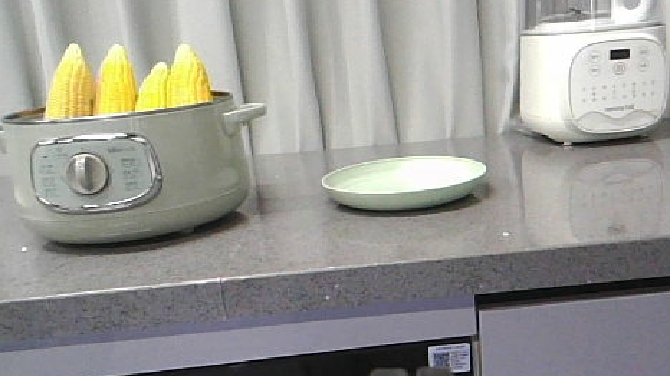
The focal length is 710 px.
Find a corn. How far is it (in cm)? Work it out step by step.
Pixel: (125, 79)
Edge pixels: (98, 79), (135, 79)
Apparent size = 135 - 98 = 37 px
Actual size ~ 4.2 cm
Depth = focal length * actual size / apparent size = 710 * 4.2 / 37 = 80.6 cm
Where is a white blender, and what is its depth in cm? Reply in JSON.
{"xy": [593, 38], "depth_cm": 103.7}
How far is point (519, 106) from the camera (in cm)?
125.8
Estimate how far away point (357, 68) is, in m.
1.222
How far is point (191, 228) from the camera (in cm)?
79.5
